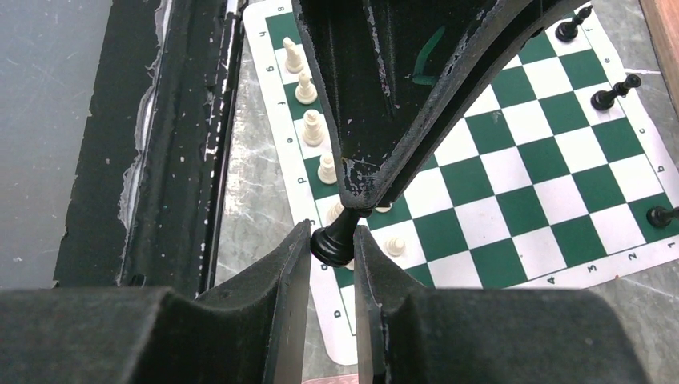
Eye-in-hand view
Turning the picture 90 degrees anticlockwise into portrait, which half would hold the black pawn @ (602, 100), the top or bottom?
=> top
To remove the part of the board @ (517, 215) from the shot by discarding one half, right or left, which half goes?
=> right
